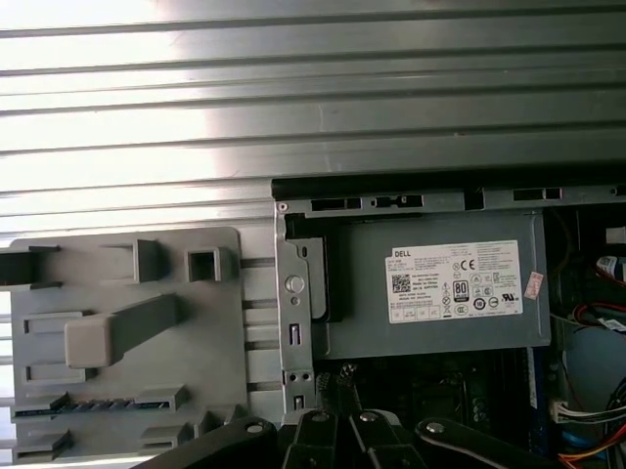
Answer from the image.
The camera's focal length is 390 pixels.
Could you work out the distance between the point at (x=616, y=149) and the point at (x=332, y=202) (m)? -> approx 0.346 m
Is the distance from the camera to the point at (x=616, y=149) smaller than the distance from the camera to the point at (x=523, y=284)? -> No
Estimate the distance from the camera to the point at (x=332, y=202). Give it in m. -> Somewhere near 0.212 m.
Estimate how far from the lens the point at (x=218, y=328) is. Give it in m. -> Depth: 0.367 m.
